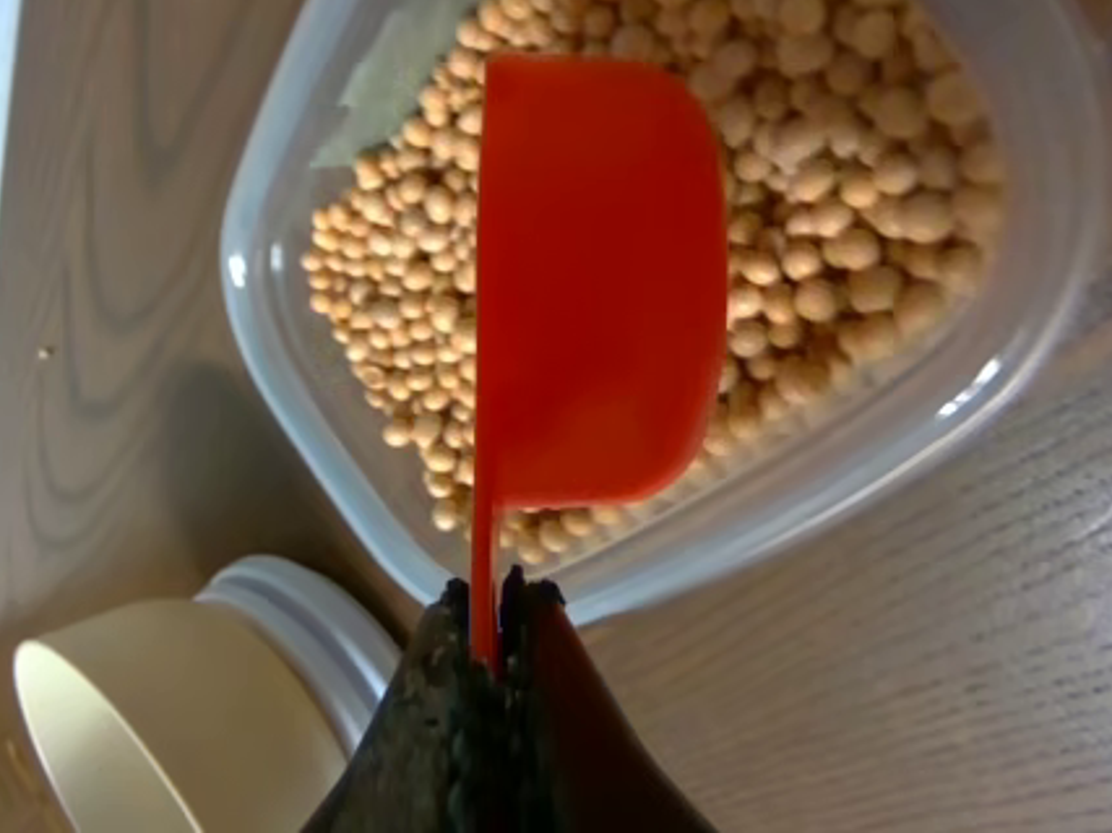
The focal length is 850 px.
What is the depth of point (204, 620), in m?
0.319
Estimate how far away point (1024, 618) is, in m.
0.175
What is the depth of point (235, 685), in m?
0.293
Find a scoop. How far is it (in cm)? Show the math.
Location: (600, 209)
Edges: (477, 362), (719, 367)
Apparent span = √((719 - 477)² + (367 - 362)²) = 242 px
Real span ≈ 2.8 cm
Depth = focal length · real span / apparent span = 850 · 2.8 / 242 = 9.8 cm
